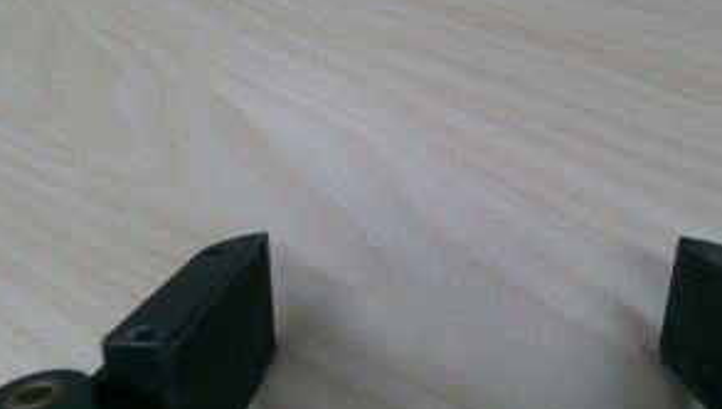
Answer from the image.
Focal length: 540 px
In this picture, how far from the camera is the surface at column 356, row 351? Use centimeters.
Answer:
10.1 cm.
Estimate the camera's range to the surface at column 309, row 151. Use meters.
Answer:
0.127 m.
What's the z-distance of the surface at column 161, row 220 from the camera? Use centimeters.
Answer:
12.1 cm.
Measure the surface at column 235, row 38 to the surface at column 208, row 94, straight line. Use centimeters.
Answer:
2.1 cm.
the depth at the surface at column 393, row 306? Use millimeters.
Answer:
105 mm.
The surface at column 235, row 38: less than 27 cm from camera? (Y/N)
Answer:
Y.
